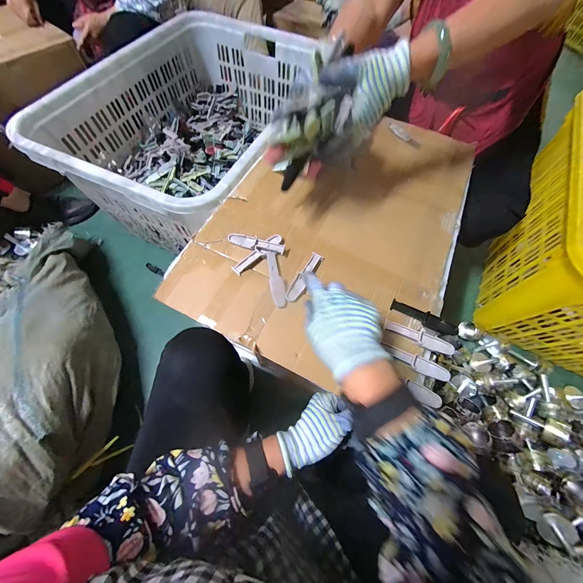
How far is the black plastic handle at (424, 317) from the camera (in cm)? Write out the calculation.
Endpoints: (392, 301), (456, 335)
Actual span ≈ 11.5 cm
Span in pixels = √((456 - 392)² + (335 - 301)²) = 72 px
Focal length ≈ 250 px
Depth = focal length × actual span / span in pixels = 250 × 11.5 / 72 = 39.9 cm
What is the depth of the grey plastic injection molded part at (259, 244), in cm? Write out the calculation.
Endpoints: (227, 237), (284, 245)
Actual span ≈ 10.3 cm
Span in pixels = √((284 - 227)² + (245 - 237)²) = 58 px
Depth = focal length × actual span / span in pixels = 250 × 10.3 / 58 = 44.4 cm
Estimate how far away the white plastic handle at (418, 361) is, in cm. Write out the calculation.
Endpoints: (386, 349), (450, 378)
Actual span ≈ 10.1 cm
Span in pixels = √((450 - 386)² + (378 - 349)²) = 70 px
Depth = focal length × actual span / span in pixels = 250 × 10.1 / 70 = 36.1 cm
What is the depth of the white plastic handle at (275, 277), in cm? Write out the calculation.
Endpoints: (270, 251), (281, 308)
Actual span ≈ 9.7 cm
Span in pixels = √((281 - 270)² + (308 - 251)²) = 58 px
Depth = focal length × actual span / span in pixels = 250 × 9.7 / 58 = 41.8 cm
